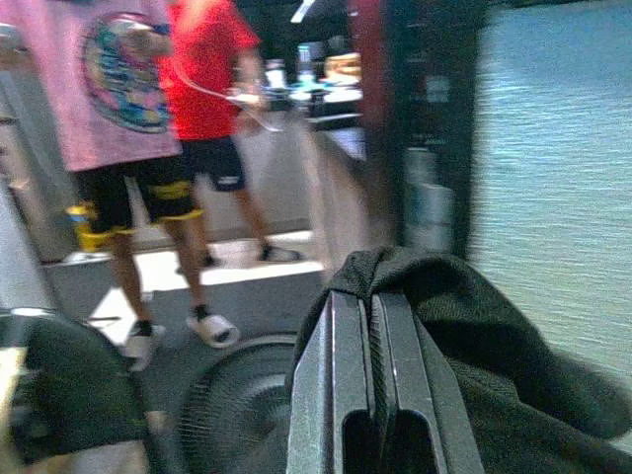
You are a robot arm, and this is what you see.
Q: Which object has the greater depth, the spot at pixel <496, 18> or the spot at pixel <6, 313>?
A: The spot at pixel <6, 313>
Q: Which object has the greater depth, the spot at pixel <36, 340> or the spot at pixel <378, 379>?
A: The spot at pixel <36, 340>
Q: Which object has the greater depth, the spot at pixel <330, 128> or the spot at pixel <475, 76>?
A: The spot at pixel <330, 128>
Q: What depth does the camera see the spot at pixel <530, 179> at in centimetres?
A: 18.5 cm
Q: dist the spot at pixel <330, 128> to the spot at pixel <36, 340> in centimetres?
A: 64.3 cm
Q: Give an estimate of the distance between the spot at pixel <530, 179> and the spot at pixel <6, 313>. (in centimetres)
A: 54.6 cm
